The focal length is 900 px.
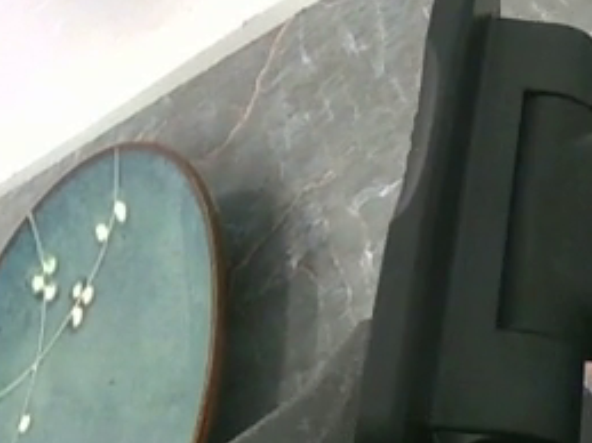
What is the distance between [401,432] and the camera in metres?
0.077

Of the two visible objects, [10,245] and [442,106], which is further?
[10,245]

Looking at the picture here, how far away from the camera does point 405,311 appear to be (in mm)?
82

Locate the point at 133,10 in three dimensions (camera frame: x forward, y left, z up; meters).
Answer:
(0.424, 0.072, 0.096)

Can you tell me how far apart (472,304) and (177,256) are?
0.253m

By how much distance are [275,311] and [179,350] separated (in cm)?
3.7

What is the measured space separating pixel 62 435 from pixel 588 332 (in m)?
0.313

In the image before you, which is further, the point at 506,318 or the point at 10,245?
the point at 10,245

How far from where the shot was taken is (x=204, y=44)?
1.407 ft

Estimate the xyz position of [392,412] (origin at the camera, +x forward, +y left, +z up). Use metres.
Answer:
(0.078, -0.009, -0.017)

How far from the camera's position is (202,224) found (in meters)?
0.302

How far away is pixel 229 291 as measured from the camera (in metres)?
0.325

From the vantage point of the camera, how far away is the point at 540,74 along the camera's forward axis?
0.094 m

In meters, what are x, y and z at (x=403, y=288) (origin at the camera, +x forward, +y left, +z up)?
(0.083, -0.010, -0.006)

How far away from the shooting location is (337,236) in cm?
28.8

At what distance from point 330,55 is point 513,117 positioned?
0.790 feet

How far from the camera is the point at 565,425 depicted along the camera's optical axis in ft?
0.259

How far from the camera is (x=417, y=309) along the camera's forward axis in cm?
8.2

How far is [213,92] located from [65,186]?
7.4 centimetres

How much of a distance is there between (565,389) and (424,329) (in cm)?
1.4
